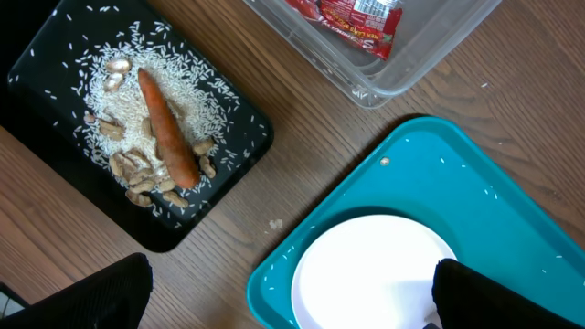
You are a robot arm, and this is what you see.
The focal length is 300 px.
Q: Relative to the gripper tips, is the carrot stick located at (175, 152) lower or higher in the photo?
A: The carrot stick located at (175, 152) is higher in the photo.
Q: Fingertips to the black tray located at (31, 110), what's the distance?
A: The gap is 14.9 in.
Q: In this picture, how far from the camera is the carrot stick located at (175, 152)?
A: Looks like 11.8 in.
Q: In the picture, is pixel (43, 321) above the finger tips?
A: No.
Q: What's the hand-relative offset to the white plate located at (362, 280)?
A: 3.1 in right, 7.5 in down and 6.8 in forward from the fingertips.
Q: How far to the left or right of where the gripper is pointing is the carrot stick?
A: Approximately 4.7 in left.
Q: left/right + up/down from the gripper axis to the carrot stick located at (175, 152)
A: To center the carrot stick located at (175, 152) on the tool axis, the gripper moves 4.7 in left and 1.9 in down.
